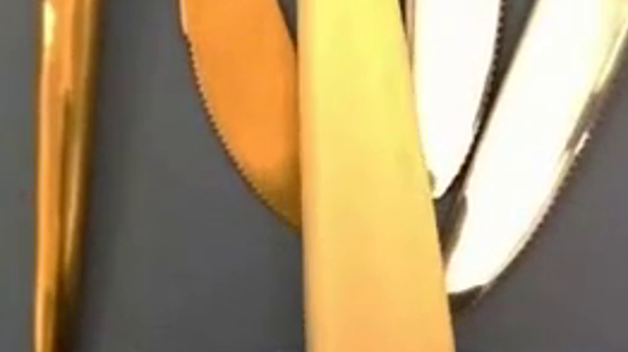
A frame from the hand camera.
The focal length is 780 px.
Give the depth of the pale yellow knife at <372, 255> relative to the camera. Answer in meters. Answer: The camera is 0.099 m from the pale yellow knife at <372, 255>.
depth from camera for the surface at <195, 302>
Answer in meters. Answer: Approximately 0.103 m.
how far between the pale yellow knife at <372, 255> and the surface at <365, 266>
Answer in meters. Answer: About 0.002 m apart.
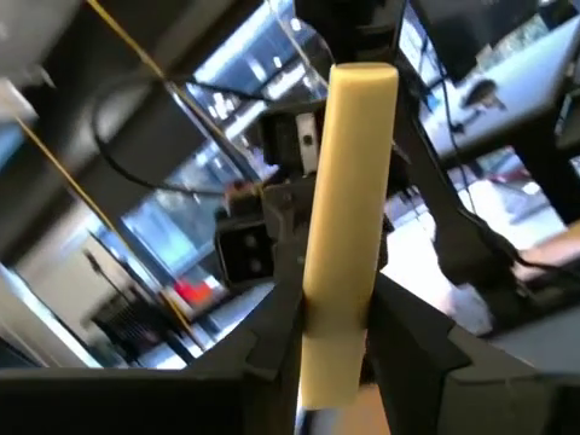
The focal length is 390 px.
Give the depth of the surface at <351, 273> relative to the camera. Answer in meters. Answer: The camera is 0.090 m from the surface at <351, 273>.
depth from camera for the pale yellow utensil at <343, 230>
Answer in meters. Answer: Approximately 0.087 m.
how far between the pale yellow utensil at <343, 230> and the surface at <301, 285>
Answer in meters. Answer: About 0.019 m apart.
